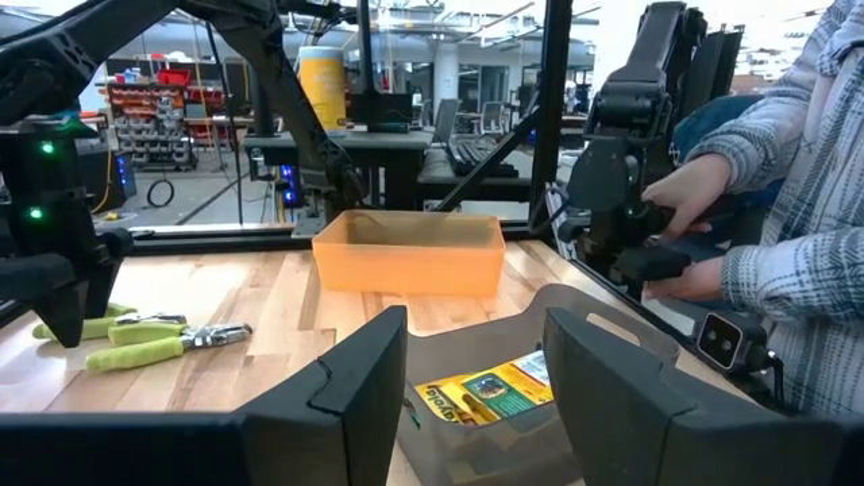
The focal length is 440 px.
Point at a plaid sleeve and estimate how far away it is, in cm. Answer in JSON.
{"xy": [758, 139], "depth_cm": 40.9}
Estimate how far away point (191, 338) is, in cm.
44.1
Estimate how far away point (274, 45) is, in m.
0.59
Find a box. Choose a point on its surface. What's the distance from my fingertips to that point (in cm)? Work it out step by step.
Where the fingertips would meet: pixel (476, 323), depth ≈ 11.0 cm
Box: pixel (397, 251), depth ≈ 55.9 cm
Ahead = object depth - fingertip depth = 55.9 - 11.0 = 44.9 cm
Right of the fingertips ≈ -5.9 cm
Down from the fingertips ≈ -1.2 cm
Distance = √(ahead² + right² + down²) = √(44.9² + (-5.9)² + (-1.2)²) = 45.3 cm
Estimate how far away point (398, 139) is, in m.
1.03
